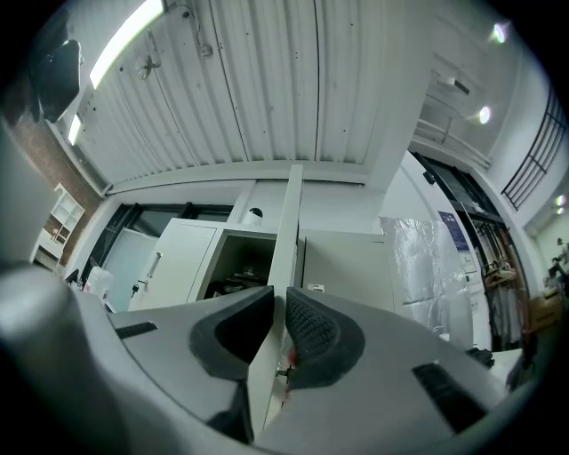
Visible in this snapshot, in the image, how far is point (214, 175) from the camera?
1.370m

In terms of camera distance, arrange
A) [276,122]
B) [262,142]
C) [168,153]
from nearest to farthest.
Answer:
1. [276,122]
2. [262,142]
3. [168,153]

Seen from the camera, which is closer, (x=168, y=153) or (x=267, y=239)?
(x=267, y=239)

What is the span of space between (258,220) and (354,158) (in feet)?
3.995

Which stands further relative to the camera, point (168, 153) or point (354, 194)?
point (168, 153)

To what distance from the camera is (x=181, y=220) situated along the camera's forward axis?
513 mm

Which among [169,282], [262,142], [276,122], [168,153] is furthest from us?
[168,153]

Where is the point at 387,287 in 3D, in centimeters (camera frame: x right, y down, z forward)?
(28.6, 17.5, 29.4)

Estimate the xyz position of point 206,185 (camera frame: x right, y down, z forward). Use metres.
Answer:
(-0.903, -0.458, 1.430)

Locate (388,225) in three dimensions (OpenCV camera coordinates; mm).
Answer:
(405, 5, 441)

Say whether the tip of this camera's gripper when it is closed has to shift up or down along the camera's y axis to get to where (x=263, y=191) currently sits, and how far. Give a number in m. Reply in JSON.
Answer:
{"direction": "up", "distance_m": 0.365}

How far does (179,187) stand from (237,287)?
1.799 m

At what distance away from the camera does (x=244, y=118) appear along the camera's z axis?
1016 millimetres

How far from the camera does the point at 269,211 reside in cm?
111.2

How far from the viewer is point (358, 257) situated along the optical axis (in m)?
0.356

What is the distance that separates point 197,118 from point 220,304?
1663 millimetres

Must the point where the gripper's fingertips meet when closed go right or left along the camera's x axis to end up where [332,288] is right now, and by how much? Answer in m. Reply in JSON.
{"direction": "right", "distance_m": 0.136}

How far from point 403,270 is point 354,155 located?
3.920ft

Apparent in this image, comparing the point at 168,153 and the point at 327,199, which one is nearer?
the point at 327,199

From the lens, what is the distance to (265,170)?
1.259 meters

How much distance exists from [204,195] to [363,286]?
71.30 inches

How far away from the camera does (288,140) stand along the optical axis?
1.158 m

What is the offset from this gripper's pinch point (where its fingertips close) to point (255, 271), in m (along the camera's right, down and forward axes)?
(-0.123, 0.172, 0.500)

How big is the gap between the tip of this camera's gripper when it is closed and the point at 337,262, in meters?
0.300

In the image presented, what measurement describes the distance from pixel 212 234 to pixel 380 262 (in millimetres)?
560

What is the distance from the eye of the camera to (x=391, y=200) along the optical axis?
1.060 metres

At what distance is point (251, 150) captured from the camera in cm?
129.1
